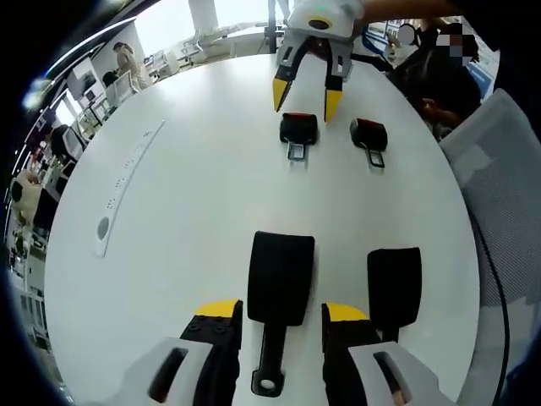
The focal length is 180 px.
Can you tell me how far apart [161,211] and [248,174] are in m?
0.123

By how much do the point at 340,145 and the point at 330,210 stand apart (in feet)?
0.337

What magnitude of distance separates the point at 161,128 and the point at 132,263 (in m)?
0.269

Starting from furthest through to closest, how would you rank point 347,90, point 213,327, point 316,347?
point 347,90 → point 316,347 → point 213,327

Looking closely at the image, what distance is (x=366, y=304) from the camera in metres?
0.139

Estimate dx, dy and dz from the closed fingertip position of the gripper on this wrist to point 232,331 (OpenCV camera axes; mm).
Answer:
(-25, -4, -45)

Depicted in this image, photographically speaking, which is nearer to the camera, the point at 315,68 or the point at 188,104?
the point at 188,104

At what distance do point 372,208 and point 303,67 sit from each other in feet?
1.425

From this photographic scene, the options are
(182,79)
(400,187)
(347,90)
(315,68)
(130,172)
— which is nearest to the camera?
(400,187)

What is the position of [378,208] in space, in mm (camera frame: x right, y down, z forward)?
(113, -10, 178)

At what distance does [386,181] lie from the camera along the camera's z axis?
0.629 ft

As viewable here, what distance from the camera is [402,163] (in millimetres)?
203

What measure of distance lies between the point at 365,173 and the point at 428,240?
0.117 metres

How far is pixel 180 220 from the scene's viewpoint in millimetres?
188

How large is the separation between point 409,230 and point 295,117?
0.199 metres

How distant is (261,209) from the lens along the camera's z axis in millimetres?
186

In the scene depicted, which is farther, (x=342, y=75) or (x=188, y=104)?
(x=188, y=104)

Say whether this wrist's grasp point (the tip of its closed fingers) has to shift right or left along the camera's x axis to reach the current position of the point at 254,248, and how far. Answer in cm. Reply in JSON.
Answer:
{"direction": "left", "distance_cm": 2.1}

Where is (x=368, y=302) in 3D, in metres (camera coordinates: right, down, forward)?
(0.086, 0.081, 0.139)

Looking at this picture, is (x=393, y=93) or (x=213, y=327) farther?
(x=393, y=93)

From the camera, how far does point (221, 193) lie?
0.650 feet

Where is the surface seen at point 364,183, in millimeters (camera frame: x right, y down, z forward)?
(103, -39, 192)

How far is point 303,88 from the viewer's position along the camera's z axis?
0.293 meters

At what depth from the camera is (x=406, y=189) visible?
0.186 metres

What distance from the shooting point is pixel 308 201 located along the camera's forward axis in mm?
187

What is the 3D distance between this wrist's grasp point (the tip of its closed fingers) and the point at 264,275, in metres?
0.024

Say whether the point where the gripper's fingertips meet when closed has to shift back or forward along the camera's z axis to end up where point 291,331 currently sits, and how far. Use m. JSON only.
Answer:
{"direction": "forward", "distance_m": 0.020}
